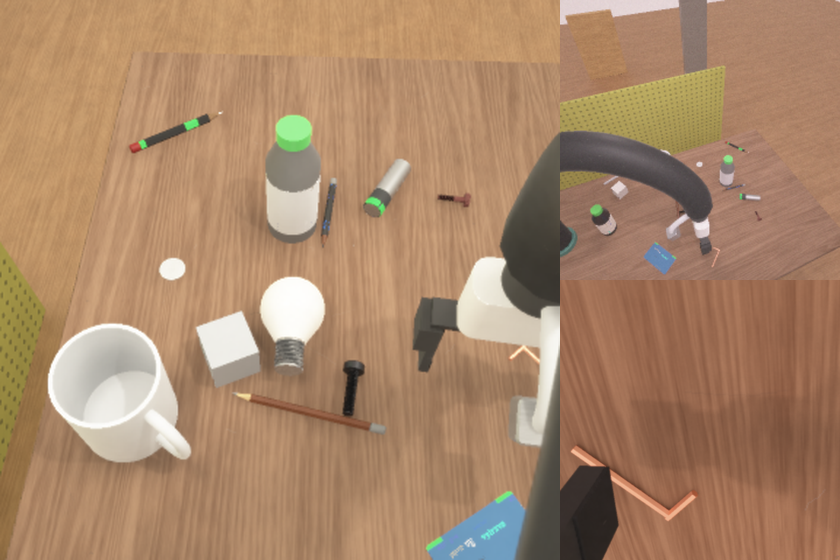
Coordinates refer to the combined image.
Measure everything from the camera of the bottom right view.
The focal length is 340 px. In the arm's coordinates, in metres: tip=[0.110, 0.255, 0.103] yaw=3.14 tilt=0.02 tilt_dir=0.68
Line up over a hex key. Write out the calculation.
Hex key: at (634, 489)
Where the gripper would land: (770, 432)
Gap right in the picture ≈ -0.058 m
Gap up in the picture ≈ -0.031 m
Picture right, in the arm's axes = (cos(yaw), sin(yaw)) = (cos(3.14), sin(3.14)) = (-1.000, 0.002)
Picture up, in the arm's axes = (-sin(yaw), cos(yaw)) = (-0.002, -1.000)
Move = gap right * picture right + gap up * picture up = -0.058 * (-1.000, 0.002) + (-0.031) * (-0.002, -1.000) = (0.058, 0.031) m
Target = tip + move = (0.110, 0.255) + (0.058, 0.031) = (0.168, 0.286) m
Length of the move = sqrt(0.058^2 + 0.031^2) = 0.066 m
Lined up already (within 0.02 m)? 0.066 >= 0.02, so no
